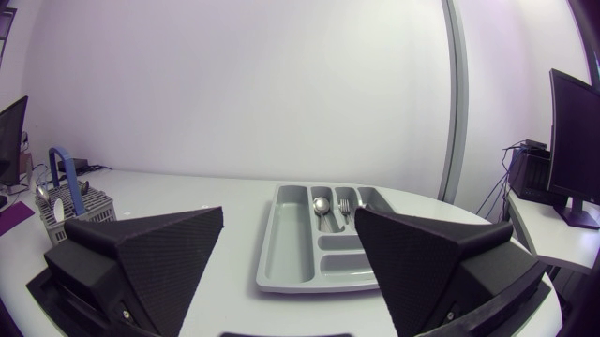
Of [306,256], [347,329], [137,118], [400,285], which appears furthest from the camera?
[137,118]

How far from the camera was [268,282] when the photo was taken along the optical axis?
0.255 meters

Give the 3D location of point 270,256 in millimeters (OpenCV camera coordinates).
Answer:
(-35, 166, 332)

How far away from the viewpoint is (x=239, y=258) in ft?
1.138

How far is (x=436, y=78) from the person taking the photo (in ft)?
2.413

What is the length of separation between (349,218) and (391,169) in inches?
17.04

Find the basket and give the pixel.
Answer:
(66, 201)

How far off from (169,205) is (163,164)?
35.8 centimetres

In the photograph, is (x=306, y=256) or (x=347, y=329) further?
(x=306, y=256)

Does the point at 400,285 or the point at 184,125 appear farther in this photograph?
the point at 184,125

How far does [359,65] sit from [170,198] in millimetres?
818

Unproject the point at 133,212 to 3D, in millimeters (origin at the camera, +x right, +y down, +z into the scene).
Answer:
(-436, 150, 457)

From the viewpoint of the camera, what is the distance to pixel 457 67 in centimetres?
50.1

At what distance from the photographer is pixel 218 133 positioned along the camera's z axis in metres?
0.788

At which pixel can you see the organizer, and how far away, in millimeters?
(281, 253), 371 millimeters

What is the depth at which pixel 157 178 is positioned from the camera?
752 millimetres

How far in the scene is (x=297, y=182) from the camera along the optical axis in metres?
0.815

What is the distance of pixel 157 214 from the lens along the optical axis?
0.467 metres

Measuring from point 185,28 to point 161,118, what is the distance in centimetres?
39.3
